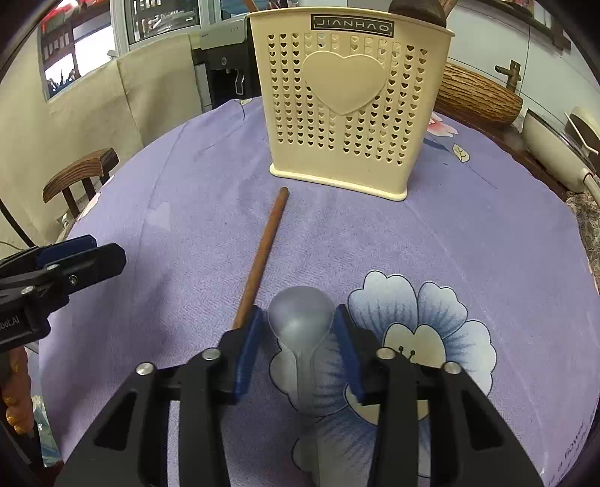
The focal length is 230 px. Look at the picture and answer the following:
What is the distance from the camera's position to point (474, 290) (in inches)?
5.15

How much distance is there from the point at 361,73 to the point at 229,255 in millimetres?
156

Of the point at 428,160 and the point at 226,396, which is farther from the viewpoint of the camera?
the point at 428,160

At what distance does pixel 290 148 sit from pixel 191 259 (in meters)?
0.123

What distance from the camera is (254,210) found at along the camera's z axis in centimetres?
18.2

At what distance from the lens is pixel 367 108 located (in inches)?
5.34

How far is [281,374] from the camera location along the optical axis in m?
0.108

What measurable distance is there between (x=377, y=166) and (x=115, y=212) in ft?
0.887

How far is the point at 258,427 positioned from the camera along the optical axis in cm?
9.0

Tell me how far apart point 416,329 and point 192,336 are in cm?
13.4

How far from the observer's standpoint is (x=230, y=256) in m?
0.156

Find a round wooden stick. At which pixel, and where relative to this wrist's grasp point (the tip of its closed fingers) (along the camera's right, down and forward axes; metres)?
(261, 259), offset (-0.027, -0.032, 0.023)

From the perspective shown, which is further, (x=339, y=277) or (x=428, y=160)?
(x=428, y=160)

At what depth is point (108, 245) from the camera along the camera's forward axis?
9.5cm

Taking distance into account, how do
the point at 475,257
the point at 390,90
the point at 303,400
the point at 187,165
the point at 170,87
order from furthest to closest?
the point at 170,87 → the point at 187,165 → the point at 475,257 → the point at 390,90 → the point at 303,400

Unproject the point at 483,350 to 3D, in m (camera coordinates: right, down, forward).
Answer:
(0.119, 0.063, 0.103)

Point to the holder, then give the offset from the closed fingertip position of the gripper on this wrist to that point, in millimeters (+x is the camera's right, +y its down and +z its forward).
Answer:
(349, 109), offset (34, -139, 10)

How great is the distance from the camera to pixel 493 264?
14.2 cm

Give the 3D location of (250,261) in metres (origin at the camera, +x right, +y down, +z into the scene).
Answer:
(-0.033, 0.006, 0.152)

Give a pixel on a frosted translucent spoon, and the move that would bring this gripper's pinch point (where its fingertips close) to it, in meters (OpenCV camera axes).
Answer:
(301, 318), offset (0.000, 0.000, -0.007)
